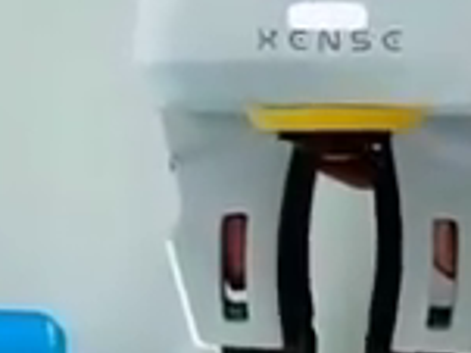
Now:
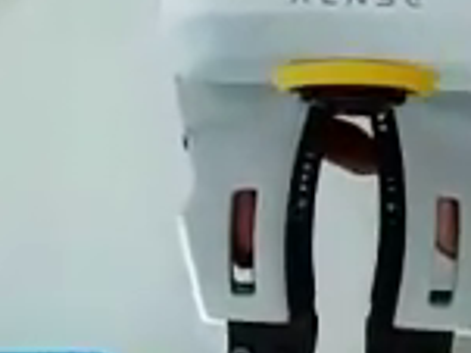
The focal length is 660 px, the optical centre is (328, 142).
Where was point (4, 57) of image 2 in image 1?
out of view
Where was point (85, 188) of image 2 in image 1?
[44, 144]
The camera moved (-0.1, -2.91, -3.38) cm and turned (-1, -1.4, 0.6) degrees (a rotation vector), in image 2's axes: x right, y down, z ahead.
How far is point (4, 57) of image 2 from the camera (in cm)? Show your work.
Match in image 1: out of view, so can't triangulate
Estimated depth ≈ 43.8 cm
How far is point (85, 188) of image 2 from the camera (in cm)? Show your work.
Match in image 1: (44, 144)
Lens distortion: too large to triangulate
Estimated depth ≈ 35.2 cm
